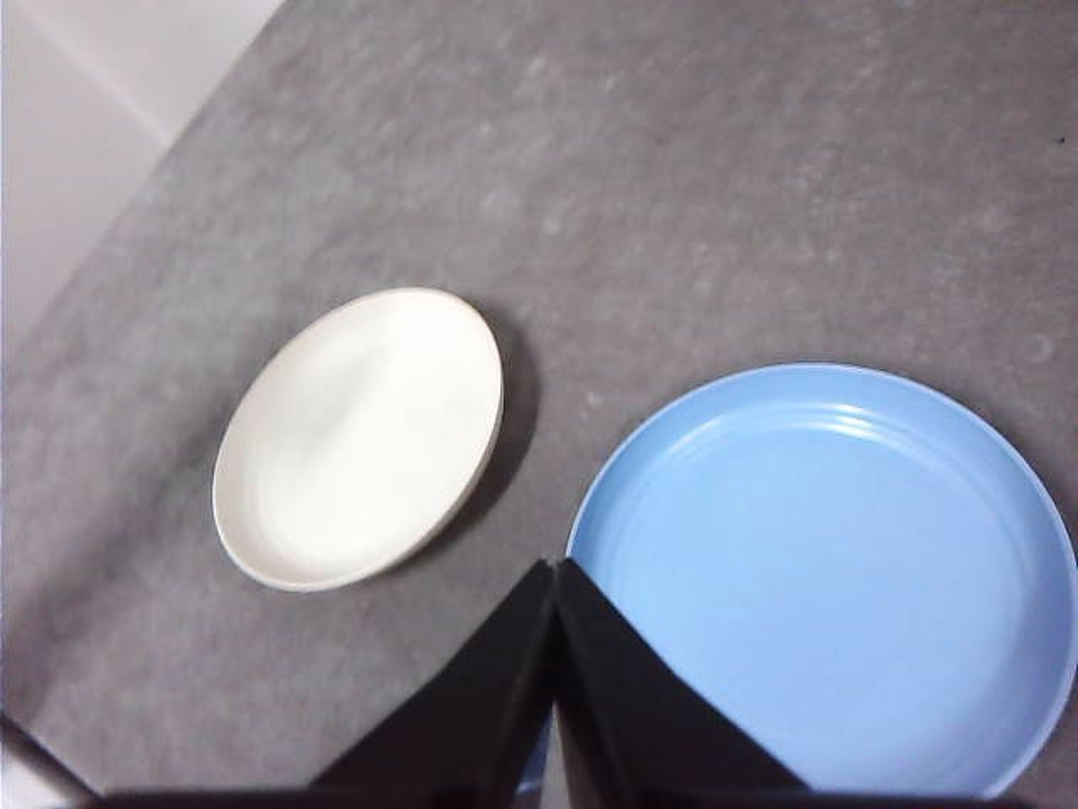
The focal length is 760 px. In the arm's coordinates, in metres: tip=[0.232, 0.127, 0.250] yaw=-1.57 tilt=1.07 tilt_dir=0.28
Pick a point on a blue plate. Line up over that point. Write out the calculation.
Blue plate: at (832, 548)
Spot straight below the gripper: (814, 803)
Offset right in the picture ≈ 0.028 m
Offset up in the picture ≈ 0.096 m
Picture right, in the arm's axes = (cos(yaw), sin(yaw)) = (cos(-1.57), sin(-1.57)) = (0.001, -1.000)
Picture up, in the arm's axes = (-sin(yaw), cos(yaw)) = (1.000, 0.001)
Move = offset right × picture right + offset up × picture up = 0.028 × (0.001, -1.000) + 0.096 × (1.000, 0.001) = (0.096, -0.028) m
Goal = tip + move = (0.232, 0.127) + (0.096, -0.028) = (0.328, 0.099) m
Length of the move = √(0.096² + (-0.028)²) = 0.100 m
Lined up before moving (within 0.02 m)? 0.100 ≥ 0.02, so no
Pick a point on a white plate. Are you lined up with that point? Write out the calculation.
White plate: at (361, 437)
Spot straight below the gripper: (814, 803)
Offset right in the picture ≈ -0.226 m
Offset up in the picture ≈ 0.209 m
Picture right, in the arm's axes = (cos(yaw), sin(yaw)) = (cos(-1.57), sin(-1.57)) = (0.001, -1.000)
Picture up, in the arm's axes = (-sin(yaw), cos(yaw)) = (1.000, 0.001)
Move = offset right × picture right + offset up × picture up = -0.226 × (0.001, -1.000) + 0.209 × (1.000, 0.001) = (0.209, 0.226) m
Goal = tip + move = (0.232, 0.127) + (0.209, 0.226) = (0.441, 0.353) m
Length of the move = √(0.209² + 0.226²) = 0.308 m
Lined up (within 0.02 m)? 0.308 ≥ 0.02, so no
